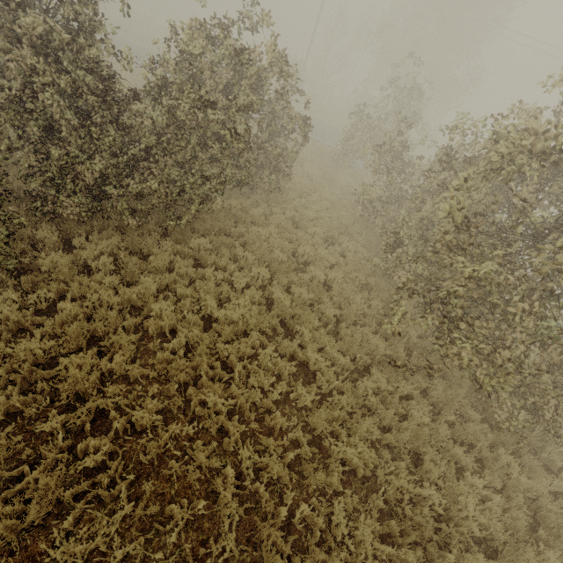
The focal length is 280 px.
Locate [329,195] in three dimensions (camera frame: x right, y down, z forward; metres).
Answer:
(2.29, -4.10, 13.47)

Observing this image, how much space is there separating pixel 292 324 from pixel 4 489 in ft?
17.9

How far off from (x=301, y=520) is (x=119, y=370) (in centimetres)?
388

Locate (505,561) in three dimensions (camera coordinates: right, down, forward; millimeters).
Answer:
(3703, 4634, 4656)

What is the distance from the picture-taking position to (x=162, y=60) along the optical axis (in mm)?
7113

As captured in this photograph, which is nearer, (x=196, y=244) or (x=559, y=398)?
(x=559, y=398)

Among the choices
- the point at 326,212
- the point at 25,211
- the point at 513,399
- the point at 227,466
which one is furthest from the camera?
the point at 326,212

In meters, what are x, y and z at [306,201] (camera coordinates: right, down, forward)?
(1.18, -3.79, 13.26)

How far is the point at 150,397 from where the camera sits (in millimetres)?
5066

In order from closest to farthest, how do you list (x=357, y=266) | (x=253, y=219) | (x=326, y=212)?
(x=357, y=266), (x=253, y=219), (x=326, y=212)

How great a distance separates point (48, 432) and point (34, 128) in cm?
570

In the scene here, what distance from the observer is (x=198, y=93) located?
620 cm

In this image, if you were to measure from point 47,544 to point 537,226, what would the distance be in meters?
8.08

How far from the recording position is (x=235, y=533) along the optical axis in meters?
3.69

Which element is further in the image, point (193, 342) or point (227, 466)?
point (193, 342)

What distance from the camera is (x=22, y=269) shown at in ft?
20.3

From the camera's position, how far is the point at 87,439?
407cm

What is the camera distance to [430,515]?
463 centimetres

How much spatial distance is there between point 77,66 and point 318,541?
978 cm

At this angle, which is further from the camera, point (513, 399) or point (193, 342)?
point (513, 399)

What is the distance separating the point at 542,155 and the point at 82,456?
8.34m

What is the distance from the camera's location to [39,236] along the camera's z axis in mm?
6414

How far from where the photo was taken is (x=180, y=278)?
737cm
